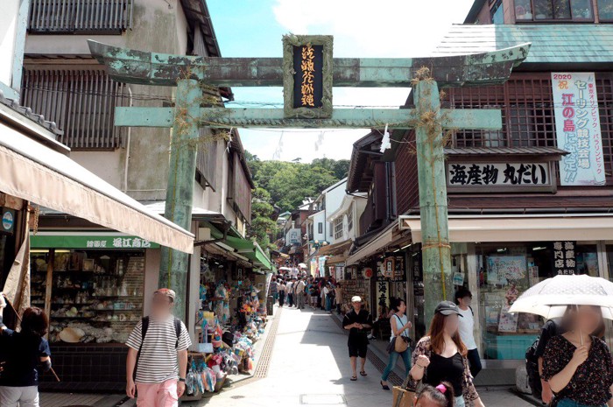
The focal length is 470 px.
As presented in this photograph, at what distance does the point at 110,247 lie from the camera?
29.4 ft

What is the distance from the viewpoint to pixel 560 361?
4055 mm

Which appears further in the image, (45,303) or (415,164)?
(415,164)

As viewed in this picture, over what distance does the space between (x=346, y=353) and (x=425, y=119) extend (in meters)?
8.13

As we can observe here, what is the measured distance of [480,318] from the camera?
34.2ft

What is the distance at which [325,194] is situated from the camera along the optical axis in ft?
153

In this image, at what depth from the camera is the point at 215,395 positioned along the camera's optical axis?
8.91m

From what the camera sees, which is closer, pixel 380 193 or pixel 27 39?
pixel 27 39

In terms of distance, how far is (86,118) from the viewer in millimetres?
10570

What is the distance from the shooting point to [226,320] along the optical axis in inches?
571

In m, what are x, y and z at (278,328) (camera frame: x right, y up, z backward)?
(-1.17, -5.29, -19.75)

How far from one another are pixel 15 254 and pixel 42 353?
1.69 meters

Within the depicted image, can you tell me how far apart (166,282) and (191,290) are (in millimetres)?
2461

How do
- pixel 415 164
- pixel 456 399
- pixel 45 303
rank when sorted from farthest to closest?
1. pixel 415 164
2. pixel 45 303
3. pixel 456 399

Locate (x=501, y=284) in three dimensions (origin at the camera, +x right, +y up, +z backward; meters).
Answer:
(4.45, -1.84, -10.67)

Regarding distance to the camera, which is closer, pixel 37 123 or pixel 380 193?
pixel 37 123

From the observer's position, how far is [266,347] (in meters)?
14.9

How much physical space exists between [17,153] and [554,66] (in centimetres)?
1194

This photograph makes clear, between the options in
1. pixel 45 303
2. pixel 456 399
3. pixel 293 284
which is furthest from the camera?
pixel 293 284

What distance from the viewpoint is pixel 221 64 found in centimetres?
861

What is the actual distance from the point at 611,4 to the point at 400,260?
9187 millimetres

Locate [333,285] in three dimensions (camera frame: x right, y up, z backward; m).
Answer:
(1.70, -5.25, -29.83)

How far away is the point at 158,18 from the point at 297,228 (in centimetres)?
5839
